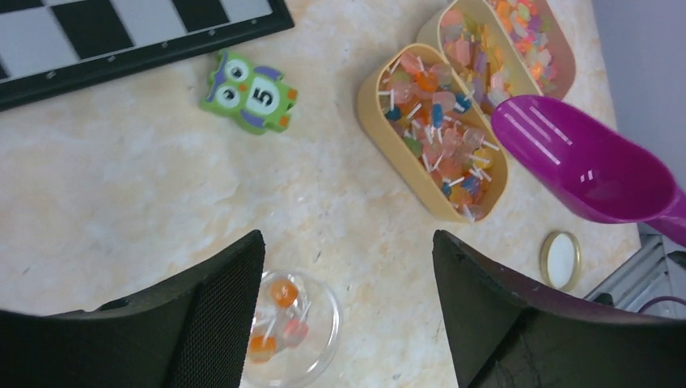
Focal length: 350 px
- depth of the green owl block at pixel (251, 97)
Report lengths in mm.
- From where the picture was taken, the green owl block at pixel (251, 97) is about 278 mm away.
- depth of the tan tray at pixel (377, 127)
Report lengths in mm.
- From where the picture was taken, the tan tray at pixel (377, 127) is about 323 mm away.
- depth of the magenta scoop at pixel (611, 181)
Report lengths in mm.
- From where the picture was taken, the magenta scoop at pixel (611, 181) is about 236 mm away.
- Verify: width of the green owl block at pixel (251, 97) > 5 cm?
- yes
